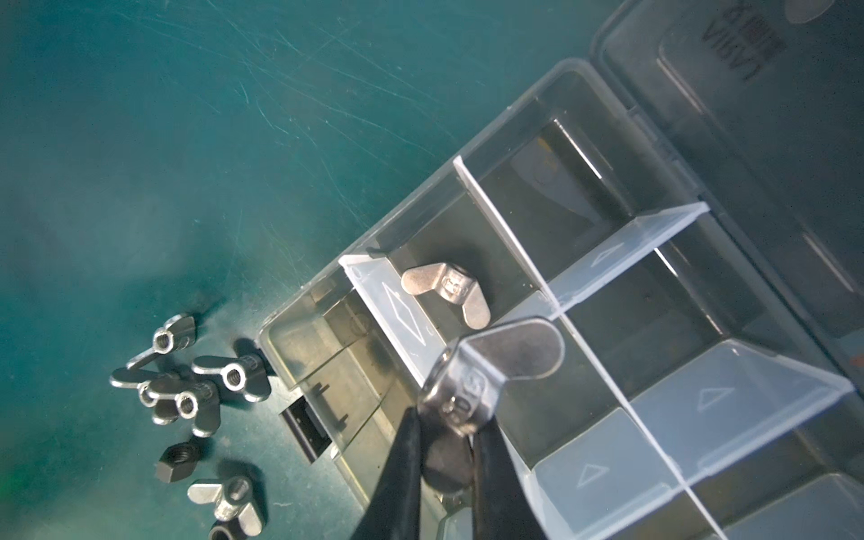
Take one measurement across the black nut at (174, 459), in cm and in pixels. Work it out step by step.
Physical size ≈ 2.3 cm
Opposite edges: (163, 453), (193, 471)
Apparent size = √((193 − 163)² + (471 − 453)²) = 35 px
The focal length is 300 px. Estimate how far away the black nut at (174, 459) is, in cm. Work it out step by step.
Depth = focal length × physical size ÷ apparent size = 300 × 2.3 ÷ 35 = 19.7 cm
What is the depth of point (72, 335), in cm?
24.5
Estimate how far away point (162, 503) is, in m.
0.23
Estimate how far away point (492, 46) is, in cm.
17.9
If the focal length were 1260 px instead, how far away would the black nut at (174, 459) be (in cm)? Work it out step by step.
Depth = focal length × physical size ÷ apparent size = 1260 × 2.3 ÷ 35 = 82.8 cm
